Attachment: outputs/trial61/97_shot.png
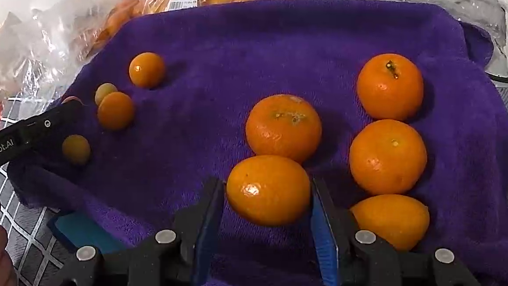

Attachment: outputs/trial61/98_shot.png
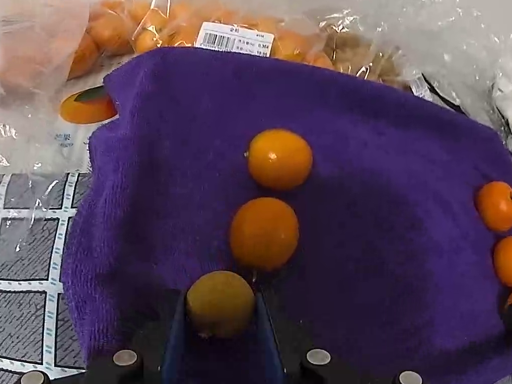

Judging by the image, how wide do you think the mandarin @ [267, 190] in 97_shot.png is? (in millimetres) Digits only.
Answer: 34
